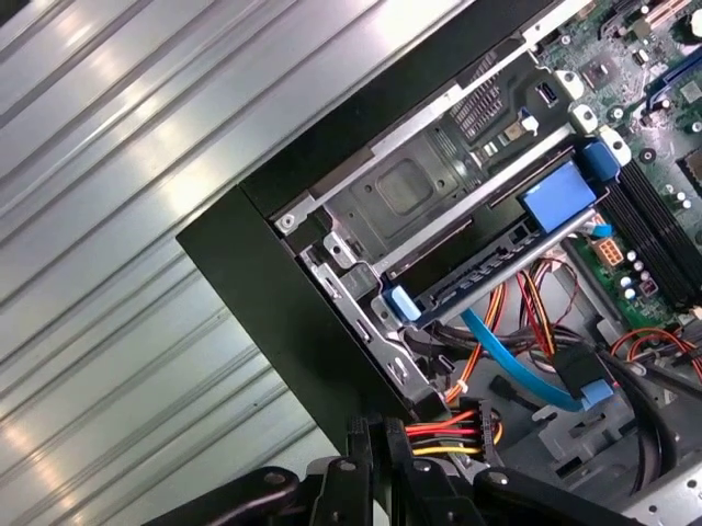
Which is at a greater distance from the camera, the disk near (483, 275) or the spot at (467, 128)? Reply in plain English. Answer: In terms of distance to the camera, between the disk near (483, 275) and the spot at (467, 128) the larger belongs to the spot at (467, 128).
Estimate the distance between the camera and the spot at (370, 302). Reply in plain English. Answer: The spot at (370, 302) sits 19.8 centimetres from the camera.
Between the spot at (131, 63) and the disk near (483, 275), what's the distance? Reply in plain English. Answer: The distance of the spot at (131, 63) from the disk near (483, 275) is about 32.7 centimetres.
Nearer to camera: the spot at (579, 304), or the spot at (452, 444)? Reply in plain English. Answer: Checking the spot at (579, 304) against the spot at (452, 444), the one with less depth is the spot at (452, 444).
Depth estimate for the spot at (136, 37), please. Reply in plain English. Answer: The estimated depth of the spot at (136, 37) from the camera is 34.5 centimetres.
Depth to the spot at (347, 30), please. Reply in plain English. Answer: The distance between the camera and the spot at (347, 30) comes out to 34.0 centimetres.
